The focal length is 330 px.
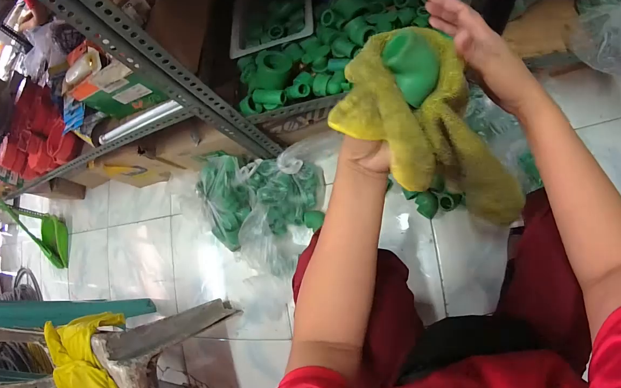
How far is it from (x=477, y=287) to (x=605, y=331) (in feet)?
1.89

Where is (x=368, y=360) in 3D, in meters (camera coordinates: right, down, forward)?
(0.069, 0.219, 0.388)

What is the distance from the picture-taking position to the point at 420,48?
26.4 centimetres

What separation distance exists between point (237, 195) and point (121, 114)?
378 mm

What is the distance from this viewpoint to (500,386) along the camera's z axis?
0.22 meters

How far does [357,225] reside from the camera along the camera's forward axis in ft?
1.12

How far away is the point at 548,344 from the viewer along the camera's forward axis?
0.32 m

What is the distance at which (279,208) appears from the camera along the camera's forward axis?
0.87 metres

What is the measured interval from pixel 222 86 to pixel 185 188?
39.8cm

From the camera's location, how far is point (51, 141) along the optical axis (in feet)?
2.44

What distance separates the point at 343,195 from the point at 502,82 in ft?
0.67

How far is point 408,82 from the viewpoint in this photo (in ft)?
0.90

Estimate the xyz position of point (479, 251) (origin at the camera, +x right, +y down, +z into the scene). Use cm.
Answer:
(40.3, 14.8, 72.1)

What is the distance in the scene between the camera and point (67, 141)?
2.423 ft

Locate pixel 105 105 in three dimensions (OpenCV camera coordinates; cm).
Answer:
(-50.7, -19.7, 67.7)

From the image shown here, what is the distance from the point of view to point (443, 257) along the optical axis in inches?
30.01
